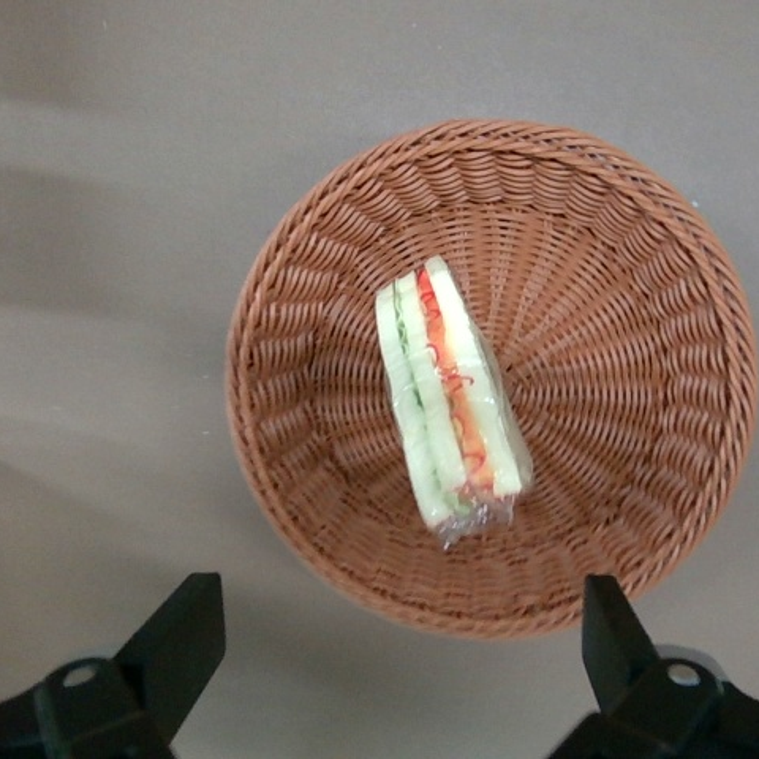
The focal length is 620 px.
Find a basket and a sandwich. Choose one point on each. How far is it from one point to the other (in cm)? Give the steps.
Basket: pixel (639, 396), depth ≈ 37.4 cm
Sandwich: pixel (449, 396), depth ≈ 29.5 cm
Difference across the image ≈ 11.5 cm
Depth difference = 37.4 - 29.5 = 7.9 cm
Total distance = sqrt(difference across the image^2 + depth difference^2) = sqrt(11.5^2 + 7.9^2) = 14.0 cm
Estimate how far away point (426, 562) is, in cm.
39.0
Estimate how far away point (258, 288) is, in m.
0.330
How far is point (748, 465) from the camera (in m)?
0.392
